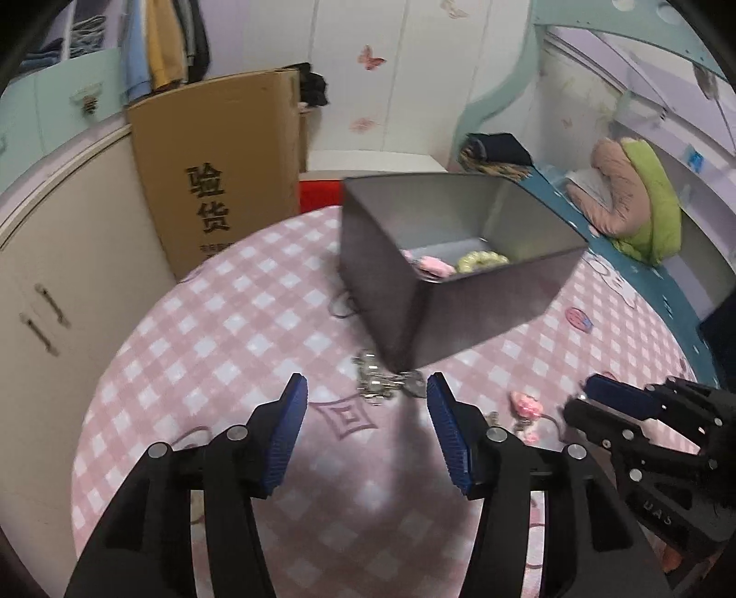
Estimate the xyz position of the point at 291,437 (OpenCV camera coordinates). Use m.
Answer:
(-0.027, 0.045, 0.090)

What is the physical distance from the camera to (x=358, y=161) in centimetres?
115.3

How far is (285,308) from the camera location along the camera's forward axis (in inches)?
6.72

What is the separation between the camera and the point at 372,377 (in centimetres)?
14.7

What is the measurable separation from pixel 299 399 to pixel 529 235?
7.84 inches

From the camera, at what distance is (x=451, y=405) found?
0.306 ft

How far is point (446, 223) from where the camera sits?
0.214 m

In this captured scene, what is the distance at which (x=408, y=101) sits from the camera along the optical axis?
1.110 meters

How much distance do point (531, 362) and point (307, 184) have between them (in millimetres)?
1071

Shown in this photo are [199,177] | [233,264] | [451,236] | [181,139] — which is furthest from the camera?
[199,177]

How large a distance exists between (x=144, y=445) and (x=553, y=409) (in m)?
0.232

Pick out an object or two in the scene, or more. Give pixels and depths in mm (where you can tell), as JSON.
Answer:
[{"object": "cardboard box", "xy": [215, 169], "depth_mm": 598}, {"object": "pale bead bracelet", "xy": [481, 261]}, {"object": "heart charm", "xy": [386, 385], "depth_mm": 144}, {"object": "grey tin box", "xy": [465, 294], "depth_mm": 114}]

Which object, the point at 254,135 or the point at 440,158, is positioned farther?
the point at 440,158

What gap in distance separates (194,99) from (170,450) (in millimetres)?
738

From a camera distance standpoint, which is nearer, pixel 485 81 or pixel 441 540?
pixel 441 540

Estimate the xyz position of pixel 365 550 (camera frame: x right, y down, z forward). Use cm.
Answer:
(-0.2, 10.3, 8.8)

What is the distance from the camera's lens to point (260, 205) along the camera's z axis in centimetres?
71.4

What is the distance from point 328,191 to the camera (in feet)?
3.511
